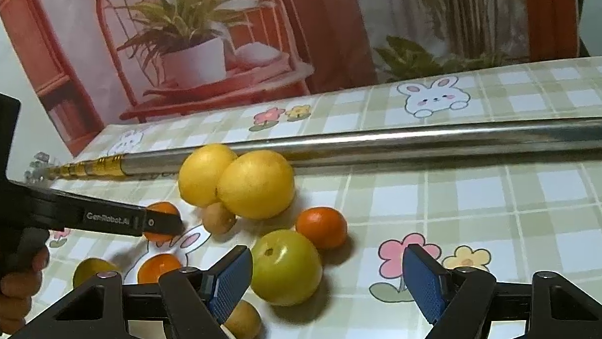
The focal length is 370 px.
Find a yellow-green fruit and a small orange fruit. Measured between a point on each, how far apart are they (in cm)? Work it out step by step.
Yellow-green fruit: at (202, 168), depth ≈ 30.7 cm
Small orange fruit: at (324, 226), depth ≈ 24.1 cm
Offset across the image ≈ 11.2 cm
Depth offset = 30.7 - 24.1 = 6.6 cm
Distance = sqrt(offset across the image^2 + depth offset^2) = sqrt(11.2^2 + 6.6^2) = 13.0 cm
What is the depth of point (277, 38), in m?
0.631
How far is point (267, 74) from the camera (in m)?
0.676
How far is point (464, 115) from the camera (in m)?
0.343
